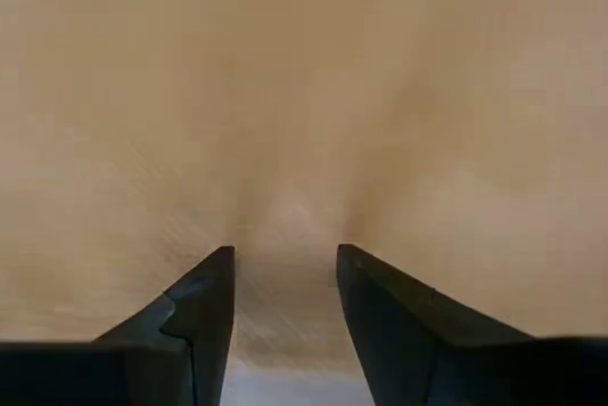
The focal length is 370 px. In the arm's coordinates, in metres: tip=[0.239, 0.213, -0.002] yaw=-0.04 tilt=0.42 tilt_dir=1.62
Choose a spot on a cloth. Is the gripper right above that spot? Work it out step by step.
Cloth: at (282, 264)
Where the gripper would land: (287, 261)
Offset right in the picture ≈ -0.001 m
Offset up in the picture ≈ -0.001 m
Picture right, in the arm's axes = (cos(yaw), sin(yaw)) = (cos(-0.04), sin(-0.04)) = (0.999, -0.040)
Picture up, in the arm's axes = (-sin(yaw), cos(yaw)) = (0.040, 0.999)
Move = offset right × picture right + offset up × picture up = -0.001 × (0.999, -0.040) + (-0.001) × (0.040, 0.999) = (-0.001, -0.001) m
Target = tip + move = (0.239, 0.213) + (-0.001, -0.001) = (0.238, 0.212) m
Distance to move = √((-0.001)² + (-0.001)²) = 0.001 m
Lined up (within 0.02 m)? 0.001 < 0.02, so yes
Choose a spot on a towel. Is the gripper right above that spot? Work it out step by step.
Towel: at (287, 218)
Where the gripper would land: (287, 261)
Offset right in the picture ≈ 0.000 m
Offset up in the picture ≈ 0.013 m
Picture right, in the arm's axes = (cos(yaw), sin(yaw)) = (cos(-0.04), sin(-0.04)) = (0.999, -0.040)
Picture up, in the arm's axes = (-sin(yaw), cos(yaw)) = (0.040, 0.999)
Move = offset right × picture right + offset up × picture up = 0.000 × (0.999, -0.040) + 0.013 × (0.040, 0.999) = (0.001, 0.013) m
Target = tip + move = (0.239, 0.213) + (0.001, 0.013) = (0.240, 0.226) m
Distance to move = √(0.001² + 0.013²) = 0.013 m
Lined up (within 0.02 m)? 0.013 < 0.02, so yes
